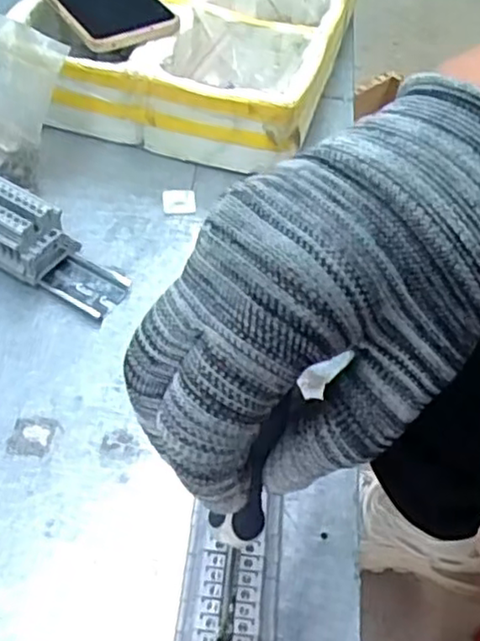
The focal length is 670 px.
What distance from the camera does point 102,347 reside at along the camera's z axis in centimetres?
43.0

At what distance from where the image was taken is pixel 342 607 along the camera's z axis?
34.6 centimetres

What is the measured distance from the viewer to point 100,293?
1.496 feet

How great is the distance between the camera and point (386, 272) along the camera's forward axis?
0.533ft

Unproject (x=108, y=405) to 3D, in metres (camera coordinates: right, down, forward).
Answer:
(-0.077, 0.049, 0.405)

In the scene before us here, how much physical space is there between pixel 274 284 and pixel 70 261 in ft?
1.098

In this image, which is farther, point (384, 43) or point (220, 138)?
point (384, 43)

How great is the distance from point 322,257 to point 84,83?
410 mm

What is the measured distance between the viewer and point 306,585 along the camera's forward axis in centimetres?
35.0

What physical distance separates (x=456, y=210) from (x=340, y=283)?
0.131ft

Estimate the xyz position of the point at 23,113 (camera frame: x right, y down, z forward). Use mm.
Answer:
(-153, -147, 473)

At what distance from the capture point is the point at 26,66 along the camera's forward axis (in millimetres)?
463

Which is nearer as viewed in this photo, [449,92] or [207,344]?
[207,344]

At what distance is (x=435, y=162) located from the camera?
0.174m

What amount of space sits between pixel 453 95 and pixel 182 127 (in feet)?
1.163

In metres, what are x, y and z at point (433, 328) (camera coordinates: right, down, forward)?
(0.051, 0.002, 0.176)

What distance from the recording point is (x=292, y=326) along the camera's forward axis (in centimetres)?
15.7

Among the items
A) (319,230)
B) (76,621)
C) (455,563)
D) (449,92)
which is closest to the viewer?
(319,230)

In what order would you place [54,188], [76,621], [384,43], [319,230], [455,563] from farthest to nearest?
[384,43], [455,563], [54,188], [76,621], [319,230]

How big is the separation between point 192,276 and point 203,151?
37.4cm

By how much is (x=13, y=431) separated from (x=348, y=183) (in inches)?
11.38

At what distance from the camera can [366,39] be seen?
1.477m

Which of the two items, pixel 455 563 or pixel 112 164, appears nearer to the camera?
pixel 112 164
